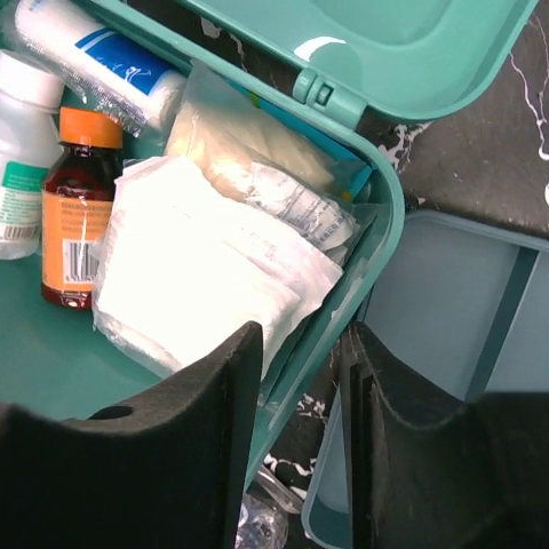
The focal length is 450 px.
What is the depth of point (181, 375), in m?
0.095
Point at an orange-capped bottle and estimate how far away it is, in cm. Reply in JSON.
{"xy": [78, 188], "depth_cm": 21.5}
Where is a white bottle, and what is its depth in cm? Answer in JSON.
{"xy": [9, 145], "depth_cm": 21.1}
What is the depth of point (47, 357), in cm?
21.6
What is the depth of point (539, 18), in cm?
21.6
